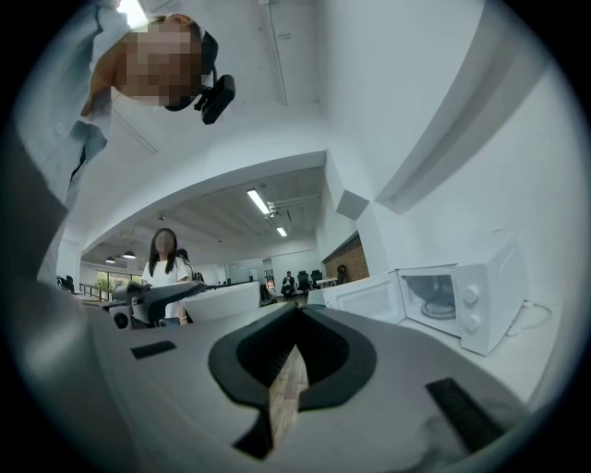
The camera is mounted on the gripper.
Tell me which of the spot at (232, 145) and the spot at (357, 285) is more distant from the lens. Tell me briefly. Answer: Looks like the spot at (232, 145).
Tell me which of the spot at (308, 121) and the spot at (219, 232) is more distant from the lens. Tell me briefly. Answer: Looks like the spot at (219, 232).
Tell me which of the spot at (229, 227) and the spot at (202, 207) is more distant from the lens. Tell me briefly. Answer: Looks like the spot at (229, 227).
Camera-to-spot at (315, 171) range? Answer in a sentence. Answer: Its depth is about 8.7 feet.
